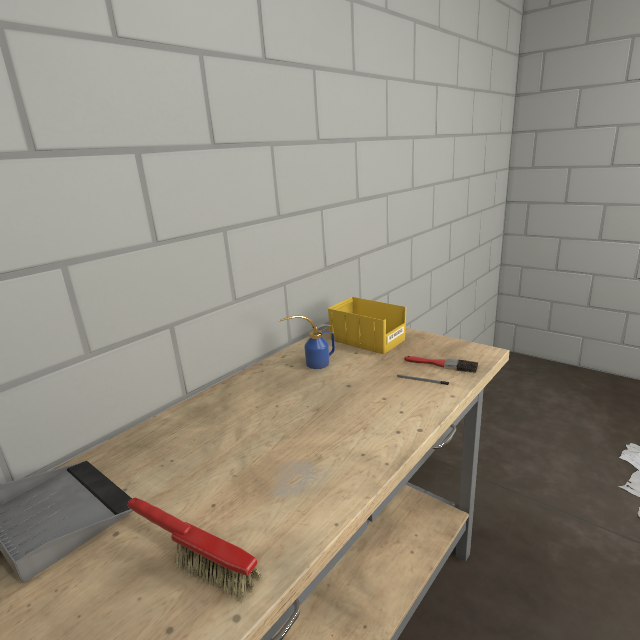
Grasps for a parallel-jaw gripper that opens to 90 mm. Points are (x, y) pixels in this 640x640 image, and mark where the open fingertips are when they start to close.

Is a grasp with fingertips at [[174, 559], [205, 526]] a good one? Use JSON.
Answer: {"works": true}

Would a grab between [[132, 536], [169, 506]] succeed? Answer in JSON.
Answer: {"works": false, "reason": "off_balance"}

